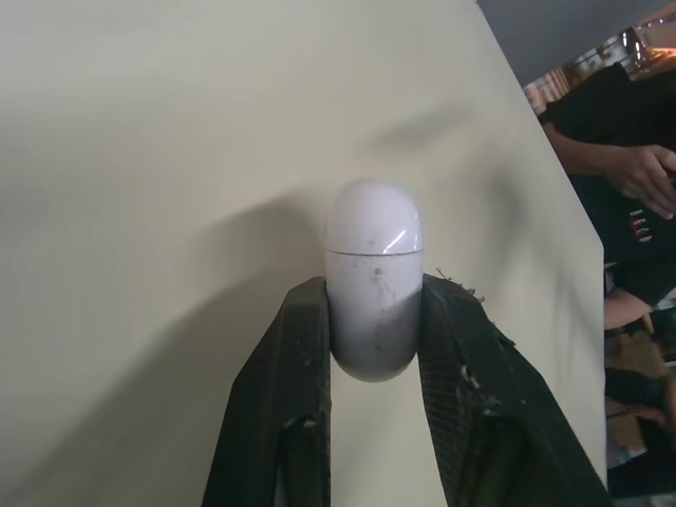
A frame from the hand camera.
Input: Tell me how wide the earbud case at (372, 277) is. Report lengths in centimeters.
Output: The earbud case at (372, 277) is approximately 1.9 cm in width.
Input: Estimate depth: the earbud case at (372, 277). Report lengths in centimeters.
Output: Relative to the camera, the earbud case at (372, 277) sits at a depth of 7.9 cm.
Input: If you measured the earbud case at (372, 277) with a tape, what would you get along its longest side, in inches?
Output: Taking its longest dimension, the earbud case at (372, 277) measures about 1.6 in.
